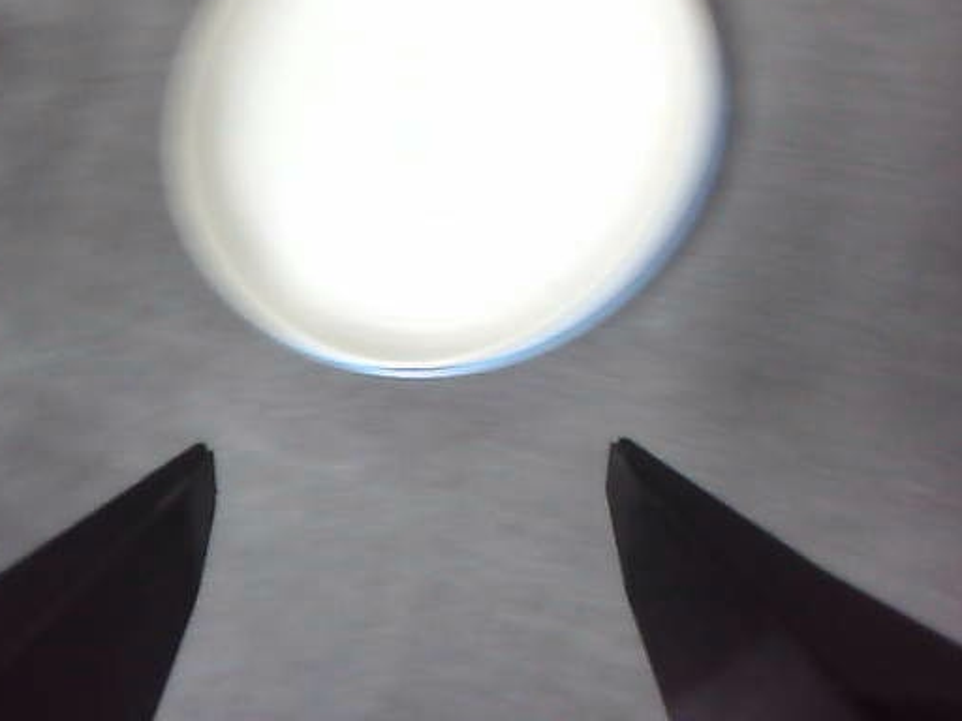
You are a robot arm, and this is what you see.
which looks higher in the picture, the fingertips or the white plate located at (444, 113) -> the white plate located at (444, 113)
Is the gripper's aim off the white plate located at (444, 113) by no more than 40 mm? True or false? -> true
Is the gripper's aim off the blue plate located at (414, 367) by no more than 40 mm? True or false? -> false
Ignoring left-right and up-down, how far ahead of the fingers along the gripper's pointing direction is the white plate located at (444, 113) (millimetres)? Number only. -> 242
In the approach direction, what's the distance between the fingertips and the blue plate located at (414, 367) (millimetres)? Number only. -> 170
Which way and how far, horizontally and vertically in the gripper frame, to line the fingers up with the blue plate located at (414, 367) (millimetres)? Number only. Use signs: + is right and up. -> (1, -73)
